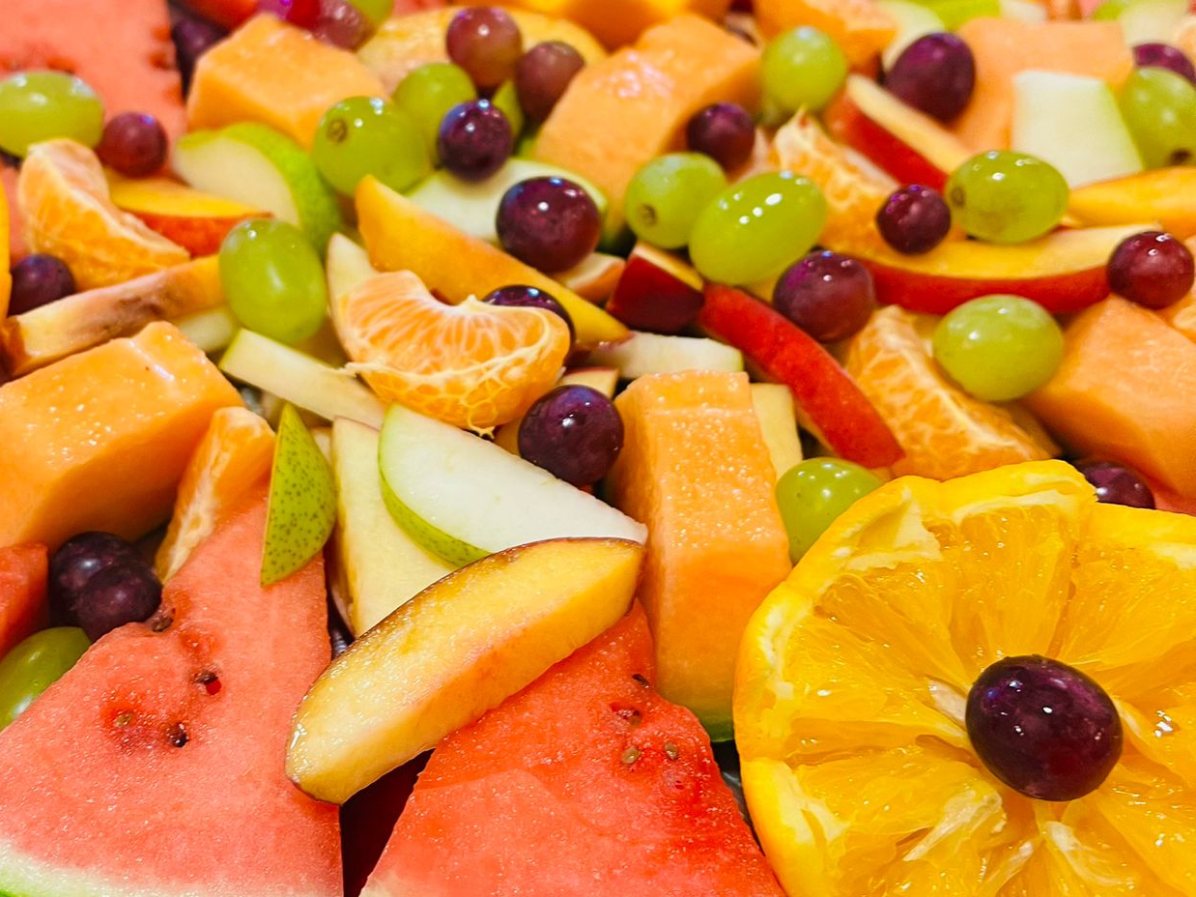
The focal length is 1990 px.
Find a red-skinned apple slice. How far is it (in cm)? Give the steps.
Location: (803, 376)
Endpoints: (708, 284), (894, 463)
Apparent size = sqrt((894 - 708)**2 + (463 - 284)**2) = 258 px
Actual size ~ 4.5 cm
Distance = focal length * actual size / apparent size = 1990 * 4.5 / 258 = 34.7 cm
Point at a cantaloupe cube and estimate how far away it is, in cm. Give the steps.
Location: (699, 528)
Endpoints: (692, 370), (712, 734)
Apparent size = sqrt((712 - 692)**2 + (734 - 370)**2) = 365 px
Actual size ~ 5.6 cm
Distance = focal length * actual size / apparent size = 1990 * 5.6 / 365 = 30.5 cm
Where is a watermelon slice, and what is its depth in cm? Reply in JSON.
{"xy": [154, 824], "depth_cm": 28.1}
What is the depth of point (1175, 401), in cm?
33.4
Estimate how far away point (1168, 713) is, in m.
0.276
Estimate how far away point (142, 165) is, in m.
0.393
